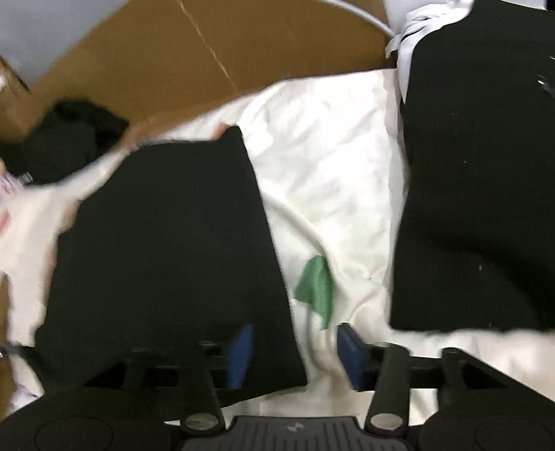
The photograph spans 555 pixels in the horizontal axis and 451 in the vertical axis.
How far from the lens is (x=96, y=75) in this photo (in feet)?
1.506

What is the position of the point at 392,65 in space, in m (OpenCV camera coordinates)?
(0.131, -0.192, 0.317)

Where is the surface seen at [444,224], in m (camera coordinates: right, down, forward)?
(0.099, -0.002, 0.169)

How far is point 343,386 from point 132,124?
0.605 meters

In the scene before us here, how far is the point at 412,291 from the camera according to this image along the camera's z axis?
0.175 metres

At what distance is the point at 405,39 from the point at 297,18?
130 millimetres

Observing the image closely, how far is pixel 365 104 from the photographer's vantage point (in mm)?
289

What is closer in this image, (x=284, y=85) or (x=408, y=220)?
(x=408, y=220)

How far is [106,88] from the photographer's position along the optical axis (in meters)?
0.490

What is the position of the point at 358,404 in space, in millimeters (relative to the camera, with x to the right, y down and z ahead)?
(48, 107, 161)

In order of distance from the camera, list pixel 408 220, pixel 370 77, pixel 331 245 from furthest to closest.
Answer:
pixel 370 77 → pixel 331 245 → pixel 408 220

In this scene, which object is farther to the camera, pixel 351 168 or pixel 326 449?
pixel 351 168

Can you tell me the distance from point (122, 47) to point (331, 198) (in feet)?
1.379

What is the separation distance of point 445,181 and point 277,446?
7.06 inches

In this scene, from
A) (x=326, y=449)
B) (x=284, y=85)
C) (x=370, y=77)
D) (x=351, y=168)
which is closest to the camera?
(x=326, y=449)

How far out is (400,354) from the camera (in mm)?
80

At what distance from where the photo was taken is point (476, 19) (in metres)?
0.199

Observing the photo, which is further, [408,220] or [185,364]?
[408,220]

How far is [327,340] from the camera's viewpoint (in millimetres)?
190

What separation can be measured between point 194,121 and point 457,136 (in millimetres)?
340

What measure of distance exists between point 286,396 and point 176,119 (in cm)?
45.8

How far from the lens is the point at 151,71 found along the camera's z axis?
436mm

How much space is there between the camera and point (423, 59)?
0.225 m
